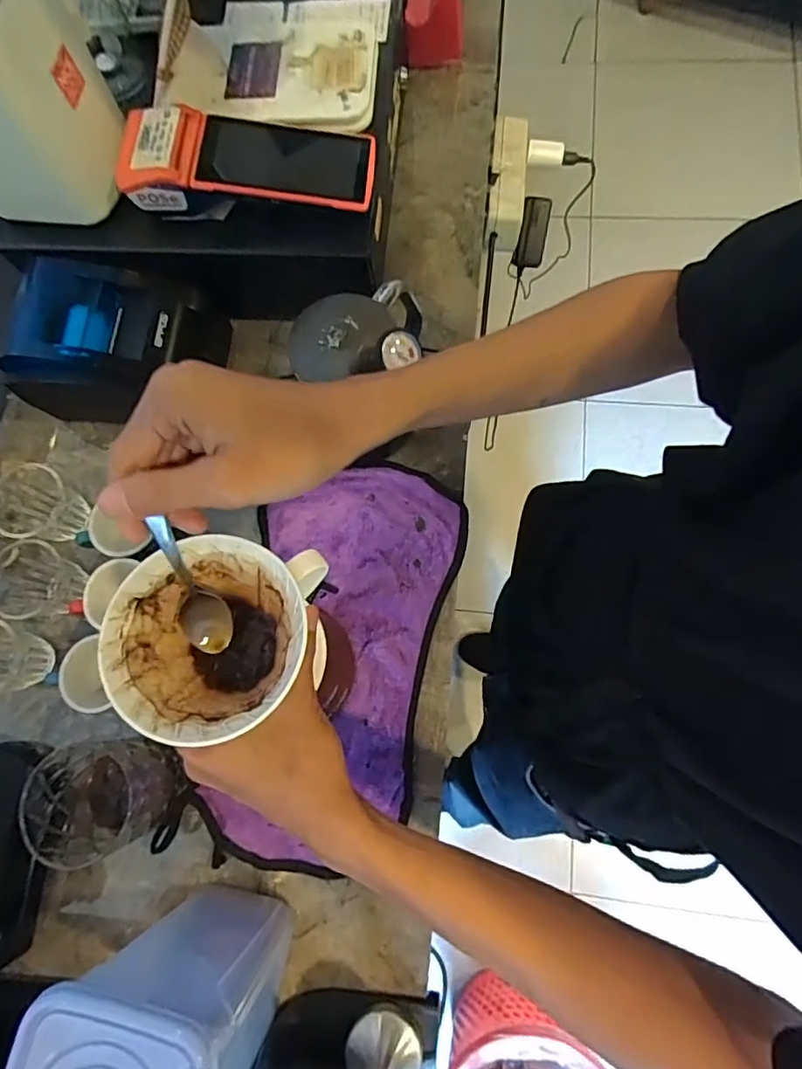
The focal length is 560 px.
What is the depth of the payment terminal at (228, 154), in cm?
49.8
